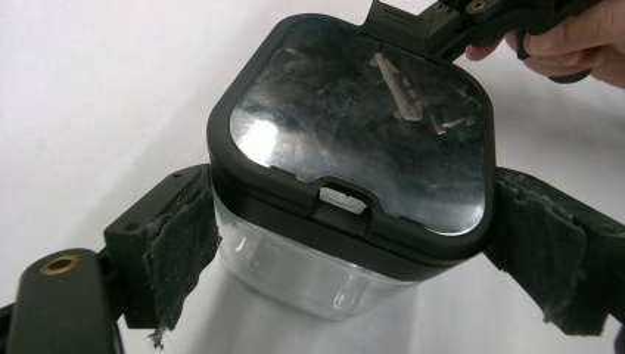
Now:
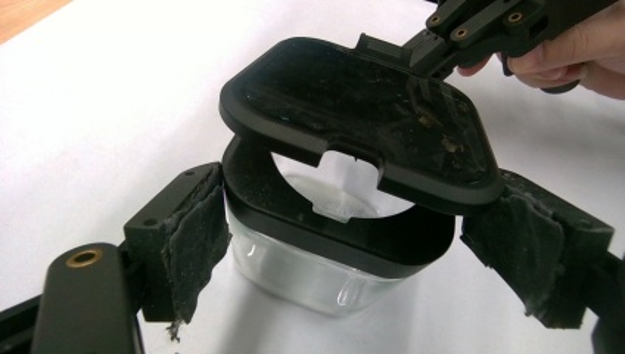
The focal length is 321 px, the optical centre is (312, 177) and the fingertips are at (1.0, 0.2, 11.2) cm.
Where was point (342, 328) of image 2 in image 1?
[339, 333]
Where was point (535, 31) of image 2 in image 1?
[561, 5]
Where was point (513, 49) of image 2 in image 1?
[535, 25]
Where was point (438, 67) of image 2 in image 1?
[453, 43]
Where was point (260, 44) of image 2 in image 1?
[256, 25]
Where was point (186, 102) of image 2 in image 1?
[180, 87]
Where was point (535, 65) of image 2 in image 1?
[555, 46]
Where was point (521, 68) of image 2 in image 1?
[539, 49]
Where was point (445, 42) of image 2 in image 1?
[460, 15]
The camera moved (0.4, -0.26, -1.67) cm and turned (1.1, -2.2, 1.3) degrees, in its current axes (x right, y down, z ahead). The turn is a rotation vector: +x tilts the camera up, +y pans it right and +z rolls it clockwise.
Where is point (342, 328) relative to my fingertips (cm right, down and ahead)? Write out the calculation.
In image 1: (339, 333)
Lens distortion: small
With the camera's turn undone = (339, 333) rotated by (-1.1, 2.2, -1.3) degrees = (355, 341)
Parallax in x = 355 - 342 = 13 px
Pixels from centre = 355 - 312 = 43 px
Depth = (focal length * move right - pixels from centre * move ahead) / parallax = (321 * 0.4 - 43 * (-1.67)) / 13 = (128.4 - (-71.81)) / 13 = 200.21 / 13 = 15.4 cm
Right of the camera = (x - centre x) * depth / focal length = (342 - 312) * 15.4 / 321 = 1.4 cm
Down from the camera = (y - centre y) * depth / focal length = (328 - 177) * 15.4 / 321 = 7.2 cm
From the fingertips = (right, down, depth) - fingertips = (1.4, 7.2, 15.4) - (1.0, 0.2, 11.2) = (0.4, 7.0, 4.2) cm
Is that point where the fingertips would close? no
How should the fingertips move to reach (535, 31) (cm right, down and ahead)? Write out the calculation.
In image 1: (561, 5)
Lens distortion: small
With the camera's turn undone = (561, 5) rotated by (-1.1, 2.2, -1.3) degrees = (575, 2)
Parallax in x = 575 - 535 = 40 px
Pixels from centre = 575 - 312 = 263 px
Depth = (focal length * move right - pixels from centre * move ahead) / parallax = (321 * 0.4 - 263 * (-1.67)) / 40 = (128.4 - (-439.21)) / 40 = 567.61 / 40 = 14.2 cm
Right of the camera = (x - centre x) * depth / focal length = (535 - 312) * 14.2 / 321 = 9.9 cm
Down from the camera = (y - centre y) * depth / focal length = (31 - 177) * 14.2 / 321 = -6.5 cm
From the fingertips = (right, down, depth) - fingertips = (9.9, -6.5, 14.2) - (1.0, 0.2, 11.2) = (8.9, -6.7, 3.0) cm
Is that point where the fingertips would close? no
